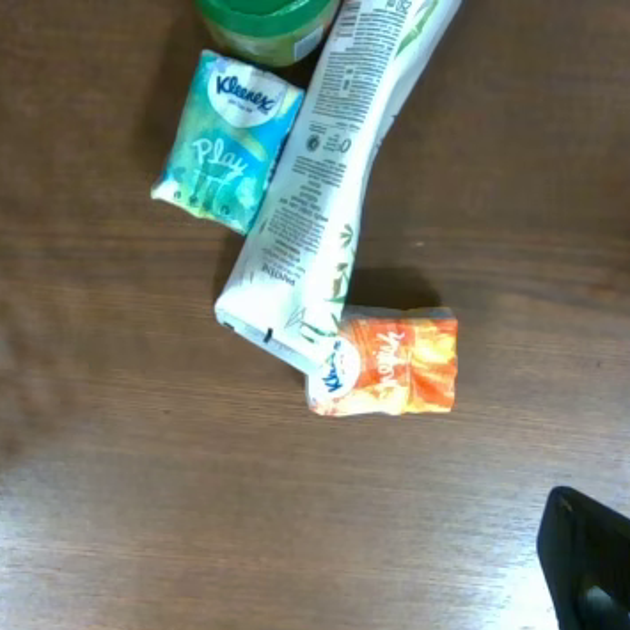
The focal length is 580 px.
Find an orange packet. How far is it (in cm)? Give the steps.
Position in the image: (387, 373)
Edges: (382, 309), (382, 412)
Span in the image = 412 − 309 = 103 px
Physical span ≈ 5.5 cm
Depth = focal length × physical span / span in the image = 580 × 5.5 / 103 = 31.0 cm
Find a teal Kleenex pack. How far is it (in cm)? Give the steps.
Position in the image: (242, 107)
Edges: (199, 217), (255, 67)
Span in the image = √((255 − 199)² + (217 − 67)²) = 160 px
Physical span ≈ 7.4 cm
Depth = focal length × physical span / span in the image = 580 × 7.4 / 160 = 26.8 cm
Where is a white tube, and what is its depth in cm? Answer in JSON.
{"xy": [281, 300], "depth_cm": 28.0}
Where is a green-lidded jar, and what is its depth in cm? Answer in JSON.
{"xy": [268, 29], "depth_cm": 22.4}
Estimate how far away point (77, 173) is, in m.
0.309
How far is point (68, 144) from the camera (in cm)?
30.7
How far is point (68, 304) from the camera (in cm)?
32.3
